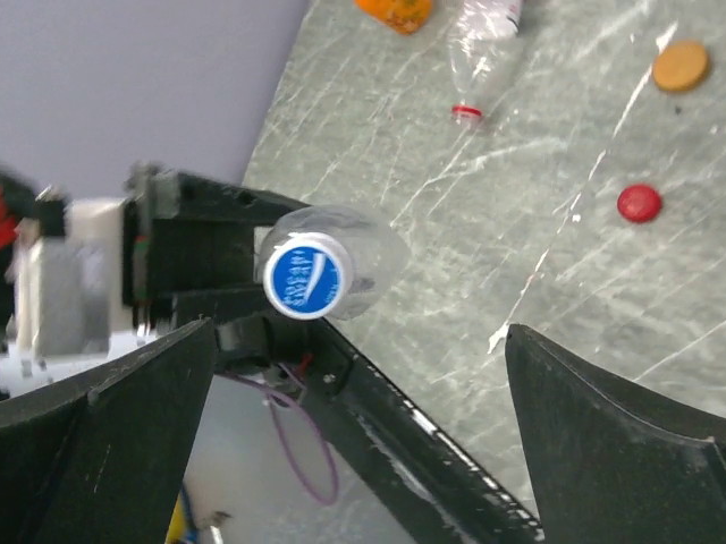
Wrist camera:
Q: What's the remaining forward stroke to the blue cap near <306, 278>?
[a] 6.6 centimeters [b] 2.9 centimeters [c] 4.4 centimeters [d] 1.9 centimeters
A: b
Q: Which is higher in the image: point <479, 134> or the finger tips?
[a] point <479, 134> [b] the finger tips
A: a
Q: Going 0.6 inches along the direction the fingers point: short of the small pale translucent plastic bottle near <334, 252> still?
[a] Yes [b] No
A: a
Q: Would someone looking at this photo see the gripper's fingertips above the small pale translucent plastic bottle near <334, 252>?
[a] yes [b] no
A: b
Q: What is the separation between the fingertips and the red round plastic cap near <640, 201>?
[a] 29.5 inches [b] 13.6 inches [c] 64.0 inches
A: b
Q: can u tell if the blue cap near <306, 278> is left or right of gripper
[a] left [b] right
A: a
